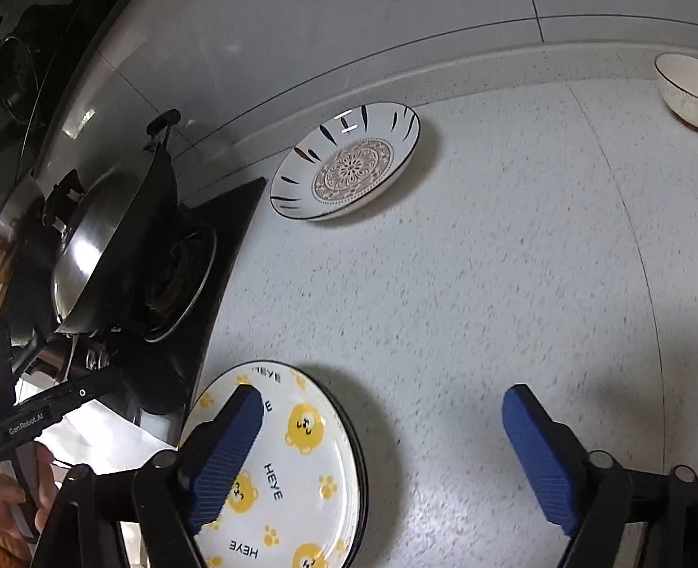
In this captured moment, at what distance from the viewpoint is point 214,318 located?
408 mm

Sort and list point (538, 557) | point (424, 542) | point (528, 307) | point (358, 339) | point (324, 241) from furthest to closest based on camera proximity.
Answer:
point (324, 241), point (358, 339), point (528, 307), point (424, 542), point (538, 557)

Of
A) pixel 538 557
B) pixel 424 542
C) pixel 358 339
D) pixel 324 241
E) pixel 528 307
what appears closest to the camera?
pixel 538 557

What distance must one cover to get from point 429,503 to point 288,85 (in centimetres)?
52.4

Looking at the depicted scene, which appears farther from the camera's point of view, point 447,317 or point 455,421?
point 447,317

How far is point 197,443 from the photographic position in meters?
0.085

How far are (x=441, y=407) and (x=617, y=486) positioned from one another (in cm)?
19.3

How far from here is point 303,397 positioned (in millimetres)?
252

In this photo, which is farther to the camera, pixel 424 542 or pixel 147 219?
pixel 147 219

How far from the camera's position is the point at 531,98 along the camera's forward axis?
35.0 centimetres

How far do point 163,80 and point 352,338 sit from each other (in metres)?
0.503

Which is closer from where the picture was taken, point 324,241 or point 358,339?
point 358,339

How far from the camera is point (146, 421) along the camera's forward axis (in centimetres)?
38.2

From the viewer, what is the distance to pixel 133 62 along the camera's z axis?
14.95 inches

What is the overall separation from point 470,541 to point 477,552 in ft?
0.036

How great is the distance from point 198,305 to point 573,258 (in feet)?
1.440

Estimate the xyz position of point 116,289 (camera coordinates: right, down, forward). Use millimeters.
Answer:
(-273, 3, 331)

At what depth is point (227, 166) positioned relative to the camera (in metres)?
0.574

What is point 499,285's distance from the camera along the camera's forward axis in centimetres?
26.8

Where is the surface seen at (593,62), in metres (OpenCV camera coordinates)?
(0.304, -0.293, 0.281)

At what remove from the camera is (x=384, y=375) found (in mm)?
277

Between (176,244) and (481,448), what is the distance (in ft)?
1.520

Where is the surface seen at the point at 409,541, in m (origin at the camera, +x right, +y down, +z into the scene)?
(0.041, 0.194, 0.200)
